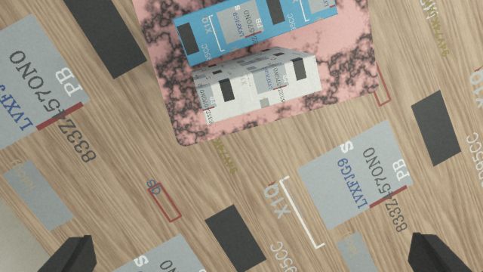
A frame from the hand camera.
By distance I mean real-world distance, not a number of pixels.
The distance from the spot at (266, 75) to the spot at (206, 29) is 8.7 cm.
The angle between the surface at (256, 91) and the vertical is 90 deg.
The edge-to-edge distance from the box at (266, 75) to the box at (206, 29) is 0.9 cm.
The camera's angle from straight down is 18 deg.
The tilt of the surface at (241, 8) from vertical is 90 deg.
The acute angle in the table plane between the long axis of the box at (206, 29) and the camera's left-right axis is 19 deg.
